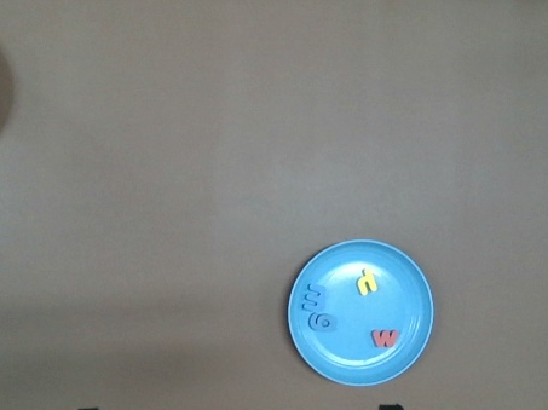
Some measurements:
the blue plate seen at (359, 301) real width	197 millimetres
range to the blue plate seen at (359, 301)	650 millimetres
